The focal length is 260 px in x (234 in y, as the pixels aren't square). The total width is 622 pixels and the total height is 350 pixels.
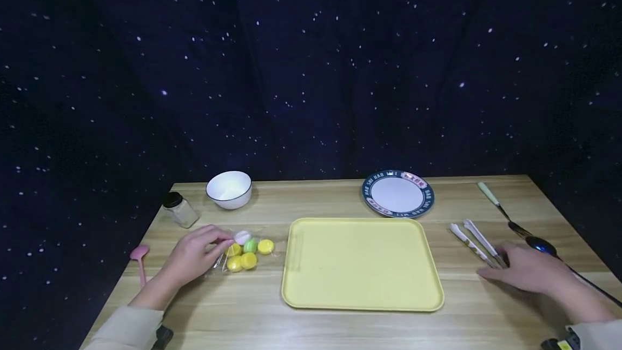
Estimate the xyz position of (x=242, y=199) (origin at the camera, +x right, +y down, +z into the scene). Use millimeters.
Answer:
(-178, 71, 686)

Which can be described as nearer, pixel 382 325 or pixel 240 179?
pixel 382 325

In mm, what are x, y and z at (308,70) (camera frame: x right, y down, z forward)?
(-4, -224, 516)

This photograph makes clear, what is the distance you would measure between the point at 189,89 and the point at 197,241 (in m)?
0.338

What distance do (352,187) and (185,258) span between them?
1.427ft

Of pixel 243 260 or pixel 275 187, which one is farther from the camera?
pixel 275 187

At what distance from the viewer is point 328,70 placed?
0.515 meters

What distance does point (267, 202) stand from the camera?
2.332 ft

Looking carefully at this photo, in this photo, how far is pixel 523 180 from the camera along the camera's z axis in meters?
0.709

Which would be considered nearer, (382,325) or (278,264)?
(382,325)

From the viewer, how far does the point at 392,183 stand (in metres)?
0.716

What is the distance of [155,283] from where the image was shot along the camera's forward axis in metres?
0.445

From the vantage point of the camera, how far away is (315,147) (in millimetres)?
658

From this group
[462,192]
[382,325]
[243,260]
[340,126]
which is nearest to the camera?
[382,325]

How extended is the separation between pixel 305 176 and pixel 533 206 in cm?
56.6

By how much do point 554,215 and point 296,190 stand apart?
2.030 feet

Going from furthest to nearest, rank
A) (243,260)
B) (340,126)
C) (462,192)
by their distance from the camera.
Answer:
(462,192), (340,126), (243,260)

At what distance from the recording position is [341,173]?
74.4 centimetres

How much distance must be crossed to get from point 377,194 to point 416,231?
14.6 cm

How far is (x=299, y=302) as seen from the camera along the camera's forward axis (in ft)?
1.643

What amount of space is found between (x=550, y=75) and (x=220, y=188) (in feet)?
2.385

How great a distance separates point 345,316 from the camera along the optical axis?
1.605ft

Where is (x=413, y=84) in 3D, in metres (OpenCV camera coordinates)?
(0.210, -0.203, 0.541)
